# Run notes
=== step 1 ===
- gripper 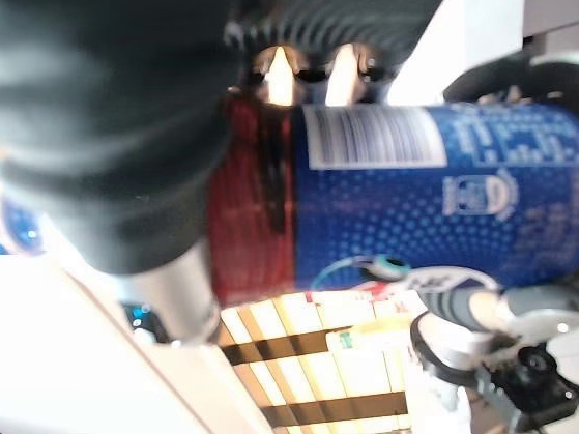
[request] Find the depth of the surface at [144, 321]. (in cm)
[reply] I'd estimate 7.9 cm.
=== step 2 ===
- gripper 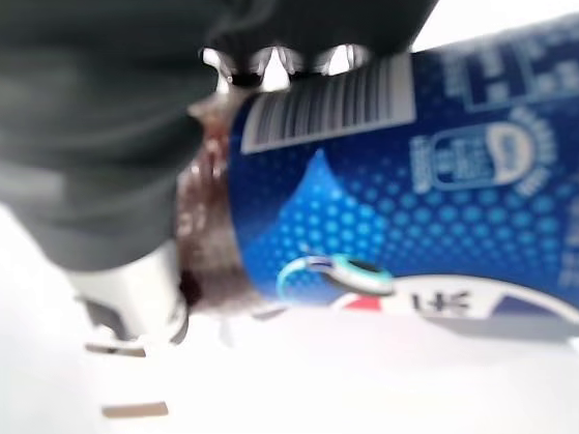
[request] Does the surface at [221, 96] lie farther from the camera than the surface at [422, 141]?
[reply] yes
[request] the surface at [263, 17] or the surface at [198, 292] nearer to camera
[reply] Looks like the surface at [263, 17].
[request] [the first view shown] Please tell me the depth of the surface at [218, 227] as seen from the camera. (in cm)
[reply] 7.2 cm.
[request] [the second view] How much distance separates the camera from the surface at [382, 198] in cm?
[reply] Its depth is about 7.4 cm.
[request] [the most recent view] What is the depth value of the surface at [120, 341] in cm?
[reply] Close to 8.8 cm.
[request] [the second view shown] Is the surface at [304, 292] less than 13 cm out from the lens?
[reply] yes
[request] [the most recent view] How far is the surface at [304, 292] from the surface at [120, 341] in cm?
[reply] About 5.4 cm, straight-line.
